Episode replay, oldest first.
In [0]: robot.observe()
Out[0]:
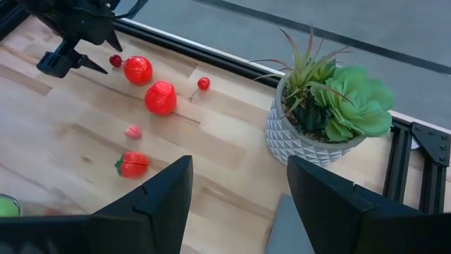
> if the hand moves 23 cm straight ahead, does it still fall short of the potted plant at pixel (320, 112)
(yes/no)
No
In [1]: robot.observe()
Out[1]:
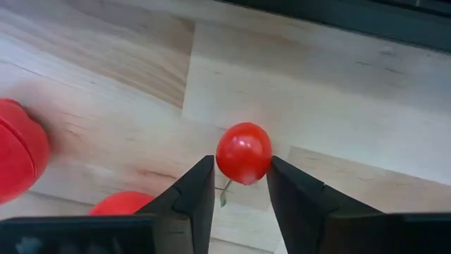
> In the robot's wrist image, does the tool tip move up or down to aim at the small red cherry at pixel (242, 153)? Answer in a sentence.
Pointing the TCP at the small red cherry at pixel (242, 153) means moving it in the image up.
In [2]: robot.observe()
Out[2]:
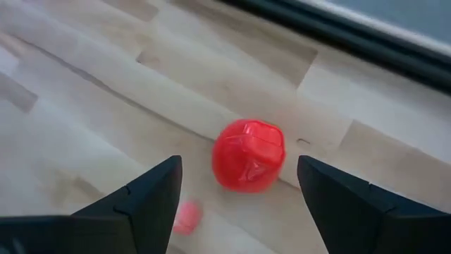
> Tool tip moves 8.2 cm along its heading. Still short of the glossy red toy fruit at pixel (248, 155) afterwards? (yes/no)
No
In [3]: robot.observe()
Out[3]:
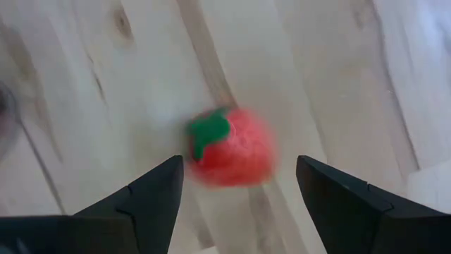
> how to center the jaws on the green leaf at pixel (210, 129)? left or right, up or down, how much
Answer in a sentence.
The alignment correction needed for the green leaf at pixel (210, 129) in the gripper's own frame is 1.8 cm to the left and 1.1 cm up.
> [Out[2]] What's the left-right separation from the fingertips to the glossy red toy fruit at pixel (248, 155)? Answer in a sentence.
The left/right gap between the gripper fingers and the glossy red toy fruit at pixel (248, 155) measures 0.6 cm to the right.
